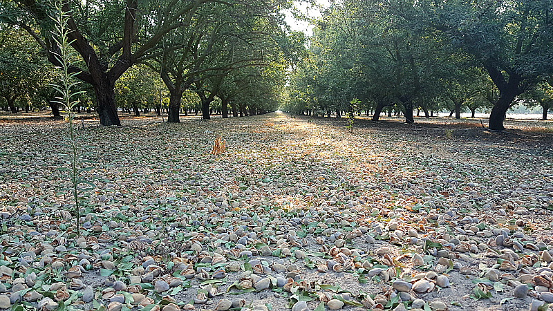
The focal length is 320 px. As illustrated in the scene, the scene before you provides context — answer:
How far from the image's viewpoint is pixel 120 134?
48.2ft

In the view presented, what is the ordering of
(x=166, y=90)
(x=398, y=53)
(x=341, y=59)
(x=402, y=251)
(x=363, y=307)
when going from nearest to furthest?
(x=363, y=307)
(x=402, y=251)
(x=398, y=53)
(x=341, y=59)
(x=166, y=90)

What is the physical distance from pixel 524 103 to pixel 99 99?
42236 mm

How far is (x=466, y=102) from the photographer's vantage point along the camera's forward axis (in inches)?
1959

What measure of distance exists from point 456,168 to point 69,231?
7.90 metres

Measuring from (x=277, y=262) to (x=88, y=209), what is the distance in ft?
10.0

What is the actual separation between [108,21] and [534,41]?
21.2 metres

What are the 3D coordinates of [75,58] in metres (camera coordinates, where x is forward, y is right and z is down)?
(27.14, -16.88, -8.16)

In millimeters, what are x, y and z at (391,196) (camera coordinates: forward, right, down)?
(5496, 1959, 700)

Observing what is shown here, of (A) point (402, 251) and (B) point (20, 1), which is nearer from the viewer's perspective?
(A) point (402, 251)

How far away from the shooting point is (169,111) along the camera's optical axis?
26734 millimetres

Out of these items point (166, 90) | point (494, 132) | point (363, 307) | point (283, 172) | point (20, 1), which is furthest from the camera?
point (166, 90)

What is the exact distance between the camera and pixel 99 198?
5156 mm

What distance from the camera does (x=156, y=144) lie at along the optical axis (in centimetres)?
1207

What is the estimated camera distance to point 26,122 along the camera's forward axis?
24375 mm

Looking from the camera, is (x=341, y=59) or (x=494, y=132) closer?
(x=494, y=132)

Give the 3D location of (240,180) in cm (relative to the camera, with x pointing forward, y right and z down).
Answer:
(670, -75, 51)

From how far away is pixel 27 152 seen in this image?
30.9 feet

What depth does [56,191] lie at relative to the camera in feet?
18.0

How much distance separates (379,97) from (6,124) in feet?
90.0

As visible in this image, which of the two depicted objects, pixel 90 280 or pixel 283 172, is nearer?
pixel 90 280

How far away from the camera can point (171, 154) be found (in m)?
9.76

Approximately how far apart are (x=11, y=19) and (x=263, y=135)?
35.9 ft
